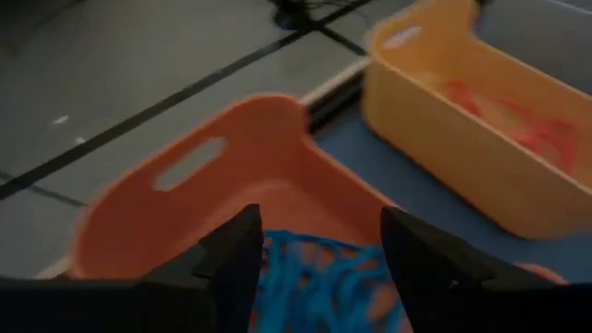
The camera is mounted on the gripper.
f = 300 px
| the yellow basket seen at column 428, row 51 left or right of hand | right |
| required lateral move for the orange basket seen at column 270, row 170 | left |
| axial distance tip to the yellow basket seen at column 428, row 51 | 0.227 m |
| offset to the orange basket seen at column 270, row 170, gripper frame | left 0.032 m, down 0.025 m and forward 0.122 m |
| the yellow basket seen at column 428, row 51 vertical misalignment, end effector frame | up 0.065 m |
